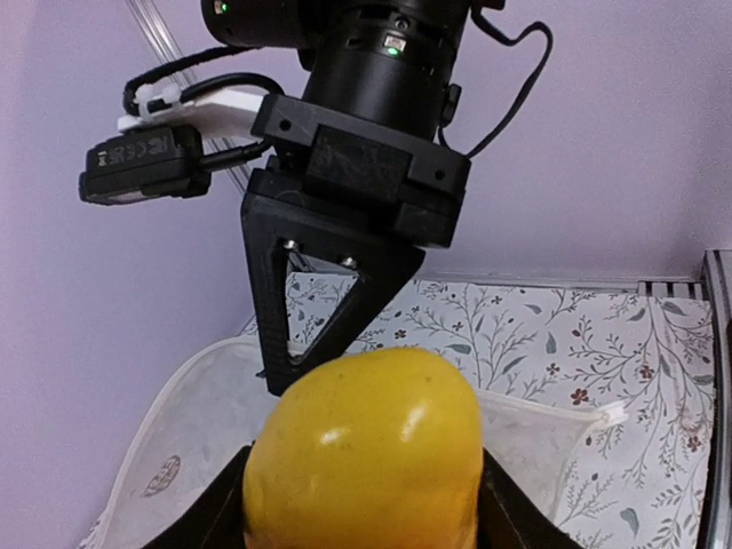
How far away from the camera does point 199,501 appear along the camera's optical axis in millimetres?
65

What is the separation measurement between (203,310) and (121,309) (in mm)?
152

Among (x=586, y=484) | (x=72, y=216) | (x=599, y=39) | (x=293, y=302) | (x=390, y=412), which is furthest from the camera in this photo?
(x=293, y=302)

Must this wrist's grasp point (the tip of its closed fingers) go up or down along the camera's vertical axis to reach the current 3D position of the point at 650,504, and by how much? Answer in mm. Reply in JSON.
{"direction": "down", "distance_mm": 145}

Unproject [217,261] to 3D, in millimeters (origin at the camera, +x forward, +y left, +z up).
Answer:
(673, 262, 15)

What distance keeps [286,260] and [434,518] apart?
109mm

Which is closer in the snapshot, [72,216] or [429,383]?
[429,383]

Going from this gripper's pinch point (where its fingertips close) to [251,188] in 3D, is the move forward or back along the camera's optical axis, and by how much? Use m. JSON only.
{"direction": "forward", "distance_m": 0.033}

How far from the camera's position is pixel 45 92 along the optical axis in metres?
0.406

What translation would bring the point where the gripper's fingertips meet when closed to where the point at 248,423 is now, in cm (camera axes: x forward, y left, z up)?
(40.8, 16.0, -16.4)

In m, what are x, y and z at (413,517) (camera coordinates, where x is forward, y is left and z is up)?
(0.060, -0.009, -0.045)

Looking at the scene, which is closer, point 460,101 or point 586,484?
point 586,484

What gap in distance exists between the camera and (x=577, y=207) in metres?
0.438

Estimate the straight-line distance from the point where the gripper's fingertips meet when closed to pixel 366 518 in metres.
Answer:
0.035

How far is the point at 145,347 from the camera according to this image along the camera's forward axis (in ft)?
1.844

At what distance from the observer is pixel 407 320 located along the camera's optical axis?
52.8 centimetres

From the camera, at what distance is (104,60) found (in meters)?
0.474

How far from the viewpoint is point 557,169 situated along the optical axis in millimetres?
419

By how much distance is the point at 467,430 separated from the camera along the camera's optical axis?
6.9 centimetres

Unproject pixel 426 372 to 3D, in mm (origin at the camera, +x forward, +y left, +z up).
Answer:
(73, -12, -20)

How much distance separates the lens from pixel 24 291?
1.335 feet

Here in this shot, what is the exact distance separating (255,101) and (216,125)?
21mm

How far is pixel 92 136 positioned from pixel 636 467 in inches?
31.15

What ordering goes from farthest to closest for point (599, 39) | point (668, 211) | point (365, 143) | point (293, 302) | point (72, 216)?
point (293, 302)
point (72, 216)
point (668, 211)
point (599, 39)
point (365, 143)

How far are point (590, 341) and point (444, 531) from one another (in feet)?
1.285

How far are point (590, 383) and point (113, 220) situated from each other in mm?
671

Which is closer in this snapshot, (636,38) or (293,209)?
(293,209)
